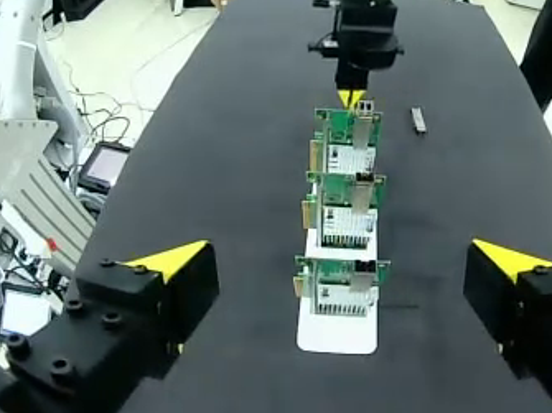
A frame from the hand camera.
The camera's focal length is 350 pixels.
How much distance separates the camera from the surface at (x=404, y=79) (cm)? Maybe 54.7 cm.
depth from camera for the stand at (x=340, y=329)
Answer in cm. Estimated at 34.4 cm.
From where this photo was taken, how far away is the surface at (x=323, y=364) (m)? Roughly 0.329 m from the viewpoint.
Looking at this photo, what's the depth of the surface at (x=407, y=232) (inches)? Estimated at 15.6 in.
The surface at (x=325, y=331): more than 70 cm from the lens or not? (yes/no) no
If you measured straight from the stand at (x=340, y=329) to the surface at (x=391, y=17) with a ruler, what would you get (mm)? Just about 364 mm.
